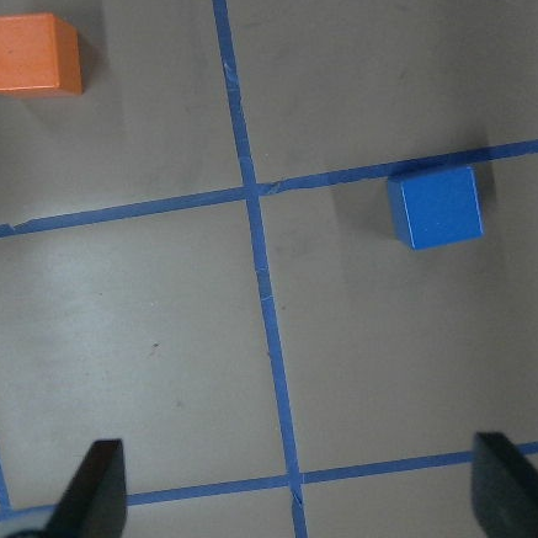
The blue block: lateral and vertical shift needed to align the TCP?
A) right: 4.4 inches, up: 2.3 inches B) right: 4.4 inches, down: 2.3 inches C) left: 4.4 inches, up: 2.3 inches D) left: 4.4 inches, down: 2.3 inches
A)
How far in the gripper's pointing direction does the blue block lie beyond the fingertips?
A) 2.5 inches B) 9.3 inches C) 4.8 inches D) 17.8 inches
B)
